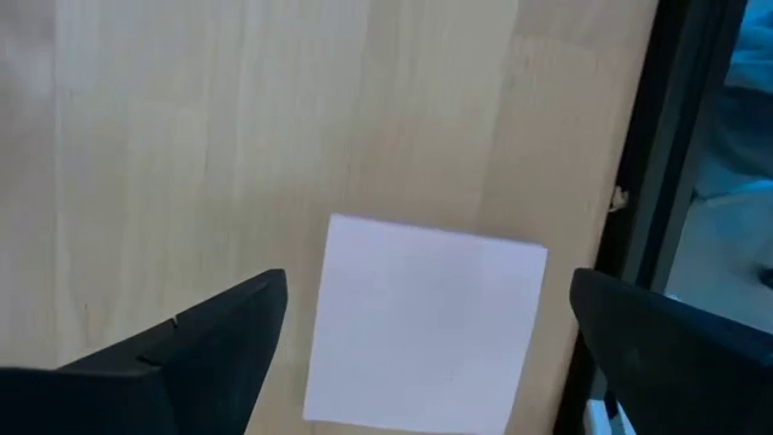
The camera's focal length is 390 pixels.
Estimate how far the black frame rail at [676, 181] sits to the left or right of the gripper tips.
3.6 inches to the right
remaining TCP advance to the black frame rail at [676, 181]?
1.5 inches
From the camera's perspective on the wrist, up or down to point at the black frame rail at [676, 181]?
Up
